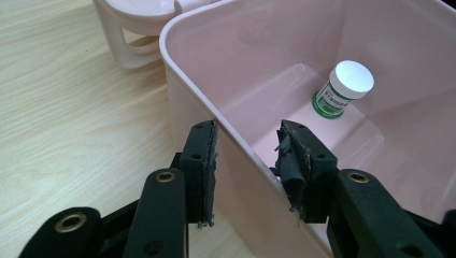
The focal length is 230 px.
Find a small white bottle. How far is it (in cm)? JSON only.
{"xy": [348, 85], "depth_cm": 22.4}
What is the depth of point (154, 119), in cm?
23.6
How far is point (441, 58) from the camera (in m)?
0.198
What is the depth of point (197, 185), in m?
0.074
